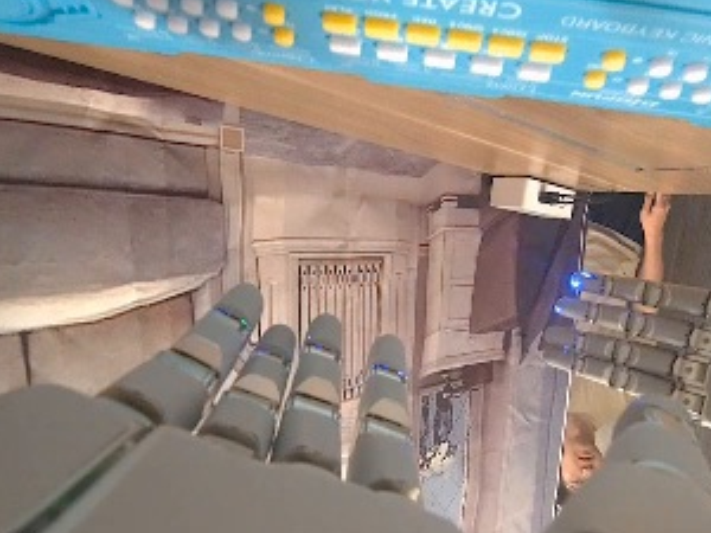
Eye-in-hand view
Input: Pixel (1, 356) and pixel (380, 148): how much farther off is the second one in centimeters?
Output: 23.6 centimeters.
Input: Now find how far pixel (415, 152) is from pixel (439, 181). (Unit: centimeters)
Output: 7.7 centimeters.
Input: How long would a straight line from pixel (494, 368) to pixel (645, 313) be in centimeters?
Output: 53.5 centimeters.
